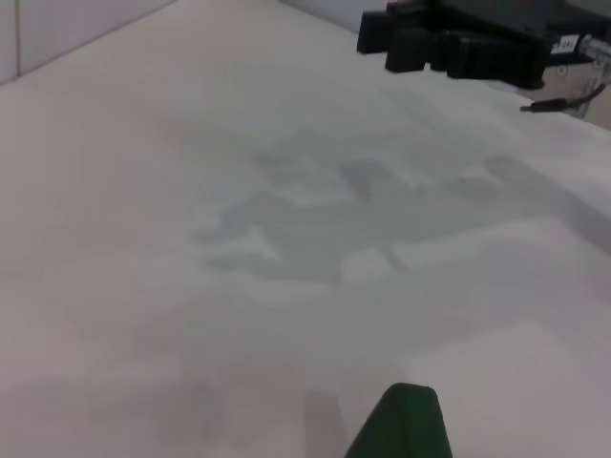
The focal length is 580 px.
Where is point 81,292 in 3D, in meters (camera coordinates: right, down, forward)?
(-0.118, 0.033, 0.319)

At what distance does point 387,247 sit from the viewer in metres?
0.413

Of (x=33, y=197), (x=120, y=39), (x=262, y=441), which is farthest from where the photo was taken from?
(x=120, y=39)

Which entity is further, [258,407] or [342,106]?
[342,106]

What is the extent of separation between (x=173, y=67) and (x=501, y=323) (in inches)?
14.09

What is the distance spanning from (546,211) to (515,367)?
0.199 metres

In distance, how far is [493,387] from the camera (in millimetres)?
339

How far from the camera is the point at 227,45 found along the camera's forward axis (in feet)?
1.961

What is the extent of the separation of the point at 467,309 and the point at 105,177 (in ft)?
0.843

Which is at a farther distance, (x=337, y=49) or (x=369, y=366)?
(x=337, y=49)

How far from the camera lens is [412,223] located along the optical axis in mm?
443

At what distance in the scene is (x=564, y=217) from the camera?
0.507 metres

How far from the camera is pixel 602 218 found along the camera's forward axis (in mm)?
520

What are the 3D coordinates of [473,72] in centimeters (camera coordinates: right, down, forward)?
(7.8, -7.2, 26.3)

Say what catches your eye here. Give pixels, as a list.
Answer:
- case (401, 425)

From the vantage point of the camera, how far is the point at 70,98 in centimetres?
45.3

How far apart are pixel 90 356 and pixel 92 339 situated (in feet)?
0.034

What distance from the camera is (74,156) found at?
40.3cm
